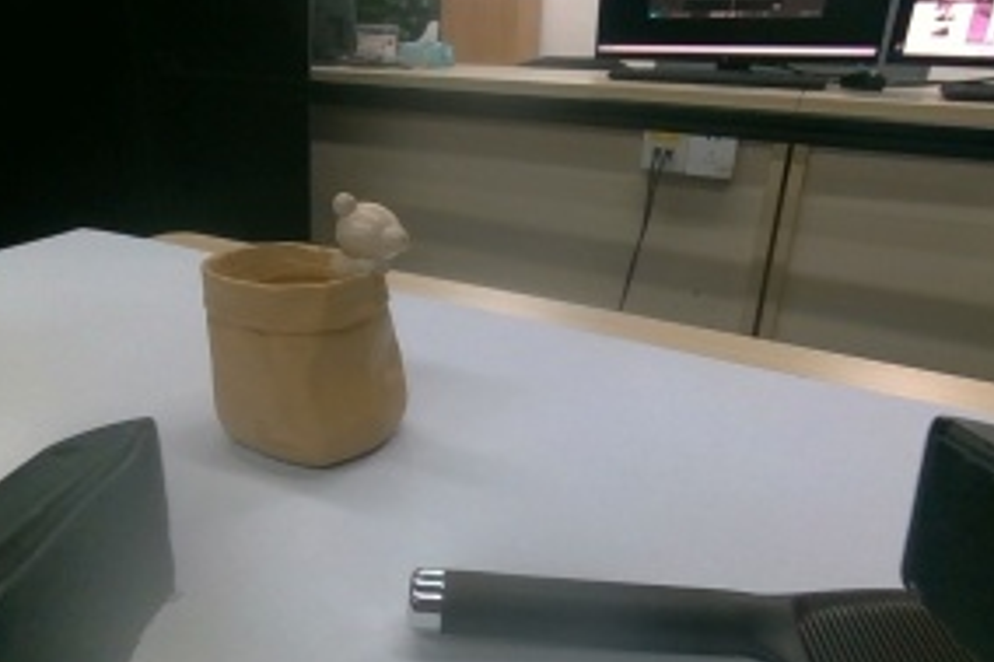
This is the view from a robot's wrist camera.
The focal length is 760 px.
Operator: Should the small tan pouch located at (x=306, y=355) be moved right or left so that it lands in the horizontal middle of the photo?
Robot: Right
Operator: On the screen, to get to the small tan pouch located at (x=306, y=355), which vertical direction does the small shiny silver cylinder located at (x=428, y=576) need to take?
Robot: Up
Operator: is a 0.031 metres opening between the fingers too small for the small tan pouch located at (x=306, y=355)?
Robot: Yep
